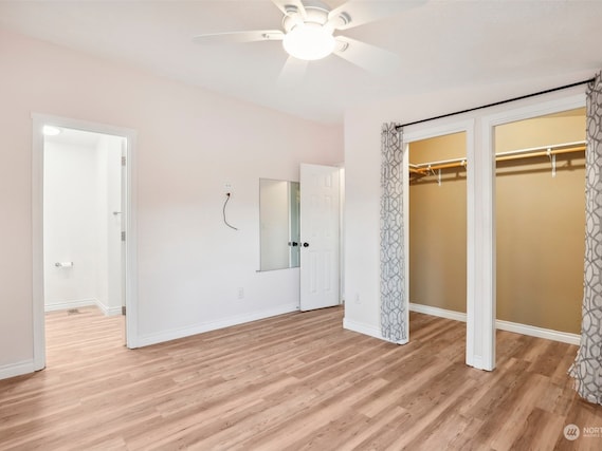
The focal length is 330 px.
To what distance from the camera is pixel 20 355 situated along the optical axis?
268cm

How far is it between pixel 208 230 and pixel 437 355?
2739mm

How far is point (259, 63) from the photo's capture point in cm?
288

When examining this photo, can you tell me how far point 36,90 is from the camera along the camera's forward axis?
2.74m

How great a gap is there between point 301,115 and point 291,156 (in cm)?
58

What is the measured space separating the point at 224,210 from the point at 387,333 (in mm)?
2309

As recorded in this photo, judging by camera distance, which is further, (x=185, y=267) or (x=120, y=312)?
(x=120, y=312)

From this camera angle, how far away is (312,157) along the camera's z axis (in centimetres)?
485

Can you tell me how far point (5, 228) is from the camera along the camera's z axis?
2611mm

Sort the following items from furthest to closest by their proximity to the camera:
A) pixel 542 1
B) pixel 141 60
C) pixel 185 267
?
pixel 185 267 → pixel 141 60 → pixel 542 1

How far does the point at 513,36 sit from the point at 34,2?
10.6 ft

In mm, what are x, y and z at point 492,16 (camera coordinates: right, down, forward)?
(1176, -1285, 1988)

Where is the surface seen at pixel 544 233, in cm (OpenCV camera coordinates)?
(265, 9, 352)

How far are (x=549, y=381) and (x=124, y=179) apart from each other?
421 centimetres

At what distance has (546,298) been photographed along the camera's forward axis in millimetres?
3518

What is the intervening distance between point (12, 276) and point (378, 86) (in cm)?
362

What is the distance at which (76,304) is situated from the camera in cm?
499

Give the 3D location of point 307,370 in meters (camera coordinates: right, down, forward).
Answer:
(0.06, 1.24, 2.80)

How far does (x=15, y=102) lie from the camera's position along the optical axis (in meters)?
2.64

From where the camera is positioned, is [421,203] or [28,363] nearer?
[28,363]

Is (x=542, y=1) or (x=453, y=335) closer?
(x=542, y=1)

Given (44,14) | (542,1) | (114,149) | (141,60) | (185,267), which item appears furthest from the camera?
(114,149)

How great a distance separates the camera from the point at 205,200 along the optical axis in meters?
3.75
